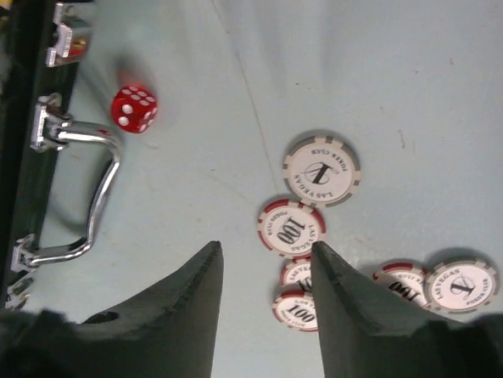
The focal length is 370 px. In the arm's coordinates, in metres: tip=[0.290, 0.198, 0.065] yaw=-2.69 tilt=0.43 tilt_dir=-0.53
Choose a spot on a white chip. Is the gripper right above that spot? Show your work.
White chip: pixel (322, 169)
Going straight down, the gripper lands at: (293, 184)
Offset right in the image ≈ 0.015 m
Offset up in the image ≈ 0.010 m
Image right, in the arm's axes = (cos(yaw), sin(yaw)) = (cos(-2.69), sin(-2.69)) = (-0.900, -0.436)
Image up, in the arm's axes = (-sin(yaw), cos(yaw)) = (0.436, -0.900)
Move = offset right × image right + offset up × image up = 0.015 × (-0.900, -0.436) + 0.010 × (0.436, -0.900) = (-0.009, -0.016) m
New position = tip + move = (0.290, 0.198) + (-0.009, -0.016) = (0.281, 0.182) m
Length of the move = √((-0.009)² + (-0.016)²) = 0.018 m
Lined up (within 0.02 m)? 0.018 < 0.02, so yes
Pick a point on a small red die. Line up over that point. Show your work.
Small red die: pixel (135, 106)
Going straight down, the gripper lands at: (293, 184)
Offset right in the image ≈ -0.076 m
Offset up in the image ≈ 0.043 m
Image right, in the arm's axes = (cos(yaw), sin(yaw)) = (cos(-2.69), sin(-2.69)) = (-0.900, -0.436)
Image up, in the arm's axes = (-sin(yaw), cos(yaw)) = (0.436, -0.900)
Move = offset right × image right + offset up × image up = -0.076 × (-0.900, -0.436) + 0.043 × (0.436, -0.900) = (0.087, -0.006) m
New position = tip + move = (0.290, 0.198) + (0.087, -0.006) = (0.377, 0.192) m
Length of the move = √(0.087² + (-0.006)²) = 0.087 m
Lined up to begin with (within 0.02 m)? 0.087 ≥ 0.02, so no
